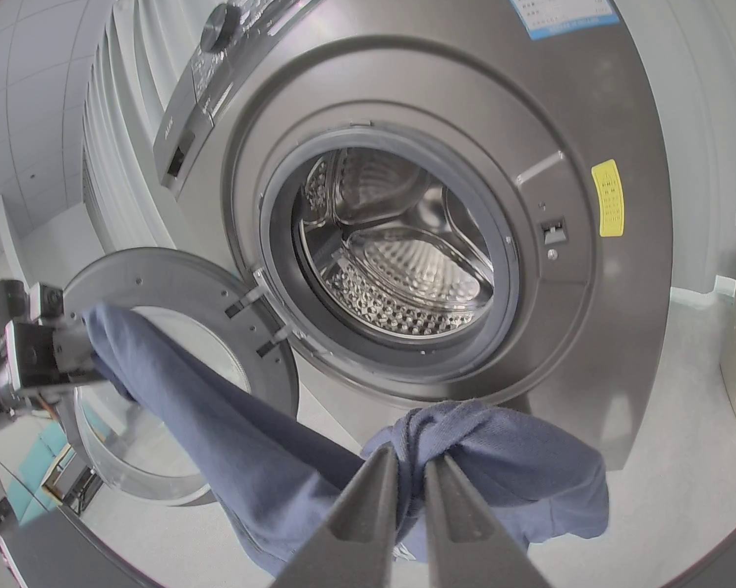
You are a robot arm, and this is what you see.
- depth to the point at (x=460, y=93) (centimetres): 14.9
- the point at (x=556, y=357)/the point at (x=636, y=326) farther from lens: point at (x=556, y=357)
- the point at (x=231, y=207) or the point at (x=413, y=195) in front: point at (x=231, y=207)
- depth of the point at (x=216, y=222) (centimetres): 36.5
